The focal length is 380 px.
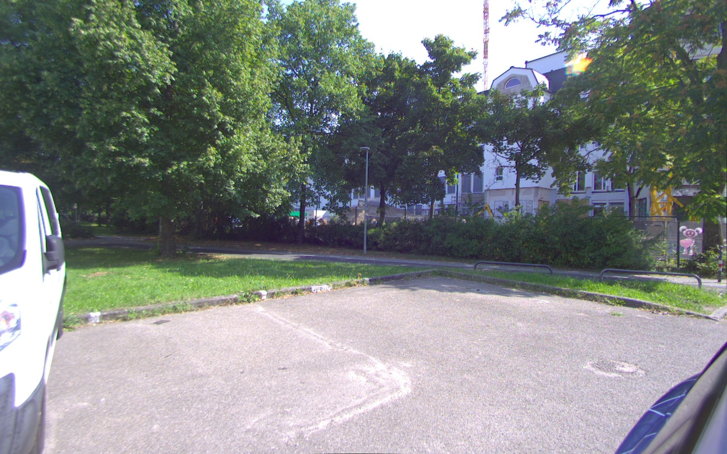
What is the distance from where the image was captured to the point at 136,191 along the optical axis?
1218cm

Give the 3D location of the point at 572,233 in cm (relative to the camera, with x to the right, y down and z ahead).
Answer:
(763, 36, 1338)

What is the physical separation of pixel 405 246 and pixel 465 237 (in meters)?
2.84

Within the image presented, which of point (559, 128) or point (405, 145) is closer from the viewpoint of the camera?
point (559, 128)

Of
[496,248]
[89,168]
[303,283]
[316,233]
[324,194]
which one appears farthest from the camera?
[316,233]

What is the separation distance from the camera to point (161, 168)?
36.9ft

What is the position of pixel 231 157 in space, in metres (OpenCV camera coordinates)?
(-3.67, -1.81, 10.83)

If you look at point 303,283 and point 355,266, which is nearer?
point 303,283

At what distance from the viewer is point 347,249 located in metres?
17.0

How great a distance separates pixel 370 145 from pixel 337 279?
10.5m

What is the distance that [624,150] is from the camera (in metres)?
14.8

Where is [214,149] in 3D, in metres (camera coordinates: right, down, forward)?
(-3.96, -1.93, 10.31)

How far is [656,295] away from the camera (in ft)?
23.0

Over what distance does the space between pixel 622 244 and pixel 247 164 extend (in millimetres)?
12241

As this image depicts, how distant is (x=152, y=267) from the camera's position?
9990 millimetres

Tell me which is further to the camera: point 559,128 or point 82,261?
point 559,128

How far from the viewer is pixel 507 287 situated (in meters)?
8.27

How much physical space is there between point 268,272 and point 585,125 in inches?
531

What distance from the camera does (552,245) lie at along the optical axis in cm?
1348

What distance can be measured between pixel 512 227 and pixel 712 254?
593cm

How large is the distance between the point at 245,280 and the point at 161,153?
4.99m

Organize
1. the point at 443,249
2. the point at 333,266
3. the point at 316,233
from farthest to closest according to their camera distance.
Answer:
the point at 316,233, the point at 443,249, the point at 333,266

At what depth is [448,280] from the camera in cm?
908
